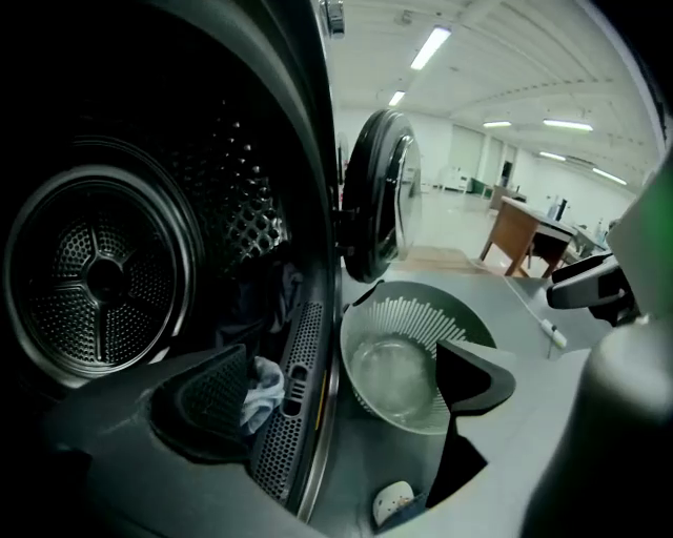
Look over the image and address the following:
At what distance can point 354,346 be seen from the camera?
1.489 feet

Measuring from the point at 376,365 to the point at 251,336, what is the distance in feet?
1.439

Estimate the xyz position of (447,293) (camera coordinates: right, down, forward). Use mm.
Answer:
(273, 66, 359)

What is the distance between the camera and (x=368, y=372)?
0.476 metres

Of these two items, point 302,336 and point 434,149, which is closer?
point 302,336

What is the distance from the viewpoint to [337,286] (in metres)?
0.317

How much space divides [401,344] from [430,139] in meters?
6.278

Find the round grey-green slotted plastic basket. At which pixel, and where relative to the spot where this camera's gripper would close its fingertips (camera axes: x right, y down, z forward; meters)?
[415, 314], offset (0.225, 0.092, 0.344)

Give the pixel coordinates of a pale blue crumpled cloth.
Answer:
[263, 384]

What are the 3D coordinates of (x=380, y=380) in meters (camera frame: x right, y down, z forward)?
(0.131, 0.376, 0.454)

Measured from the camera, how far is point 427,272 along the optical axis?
0.871 metres

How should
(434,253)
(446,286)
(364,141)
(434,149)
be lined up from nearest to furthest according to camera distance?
(364,141) → (446,286) → (434,253) → (434,149)

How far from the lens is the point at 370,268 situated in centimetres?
34.8

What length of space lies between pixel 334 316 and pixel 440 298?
11.17 inches

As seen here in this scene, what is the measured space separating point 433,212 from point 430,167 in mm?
3274

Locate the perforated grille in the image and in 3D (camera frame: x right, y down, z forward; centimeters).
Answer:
(299, 357), at (-6.6, 14.3, 22.8)

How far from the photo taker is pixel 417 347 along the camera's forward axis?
0.507 metres

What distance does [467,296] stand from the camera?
691mm

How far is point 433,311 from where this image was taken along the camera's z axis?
1.342 ft

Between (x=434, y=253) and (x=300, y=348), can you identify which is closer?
(x=300, y=348)
